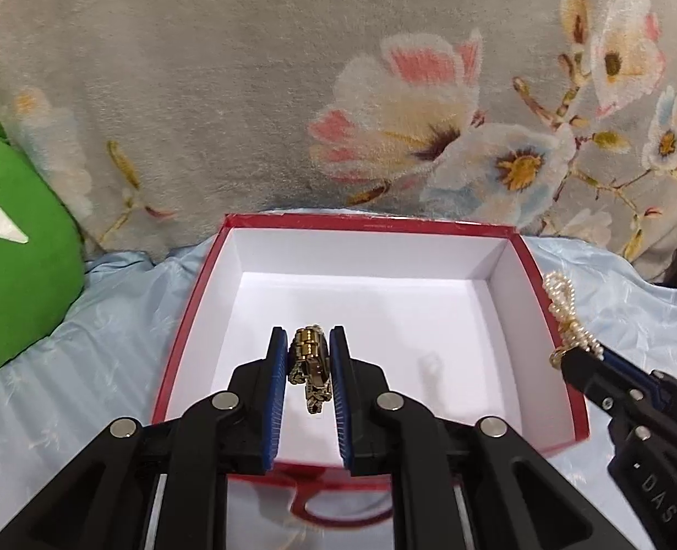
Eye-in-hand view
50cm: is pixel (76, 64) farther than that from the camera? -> nope
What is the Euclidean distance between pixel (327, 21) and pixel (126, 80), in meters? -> approximately 0.202m
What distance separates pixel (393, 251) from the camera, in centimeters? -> approximately 37.9cm
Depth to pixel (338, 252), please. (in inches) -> approximately 15.1in
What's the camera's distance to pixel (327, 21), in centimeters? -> approximately 23.2cm
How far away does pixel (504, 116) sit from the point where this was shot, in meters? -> approximately 0.313m
